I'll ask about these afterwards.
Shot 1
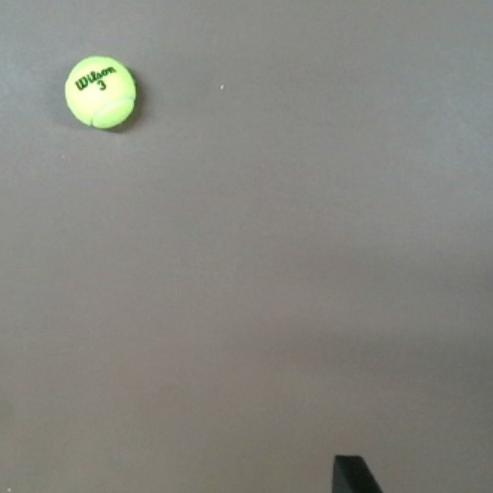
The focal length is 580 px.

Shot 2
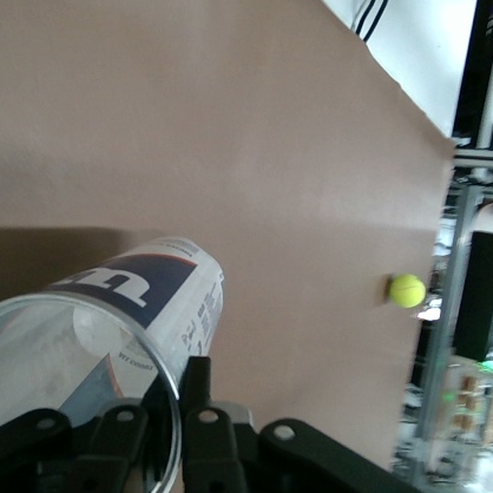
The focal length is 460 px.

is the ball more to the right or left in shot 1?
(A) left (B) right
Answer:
A
